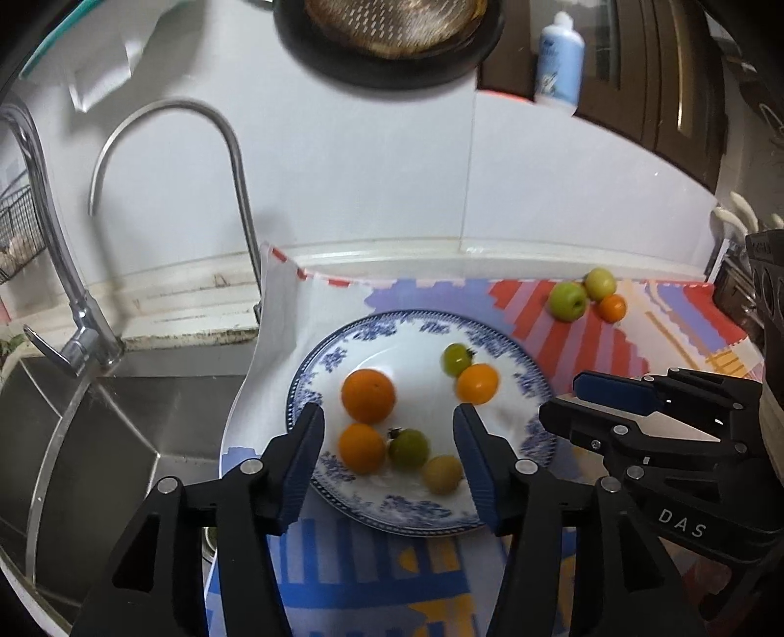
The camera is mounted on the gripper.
In this picture, the larger orange near (366, 392) is positioned, with respect to the green apple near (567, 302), to the left.
direction to move the blue-and-white patterned plate near (404, 343) to reach the green apple, left or right: right
the green apple is the destination; in depth from the camera, the larger orange near (366, 392) goes farther
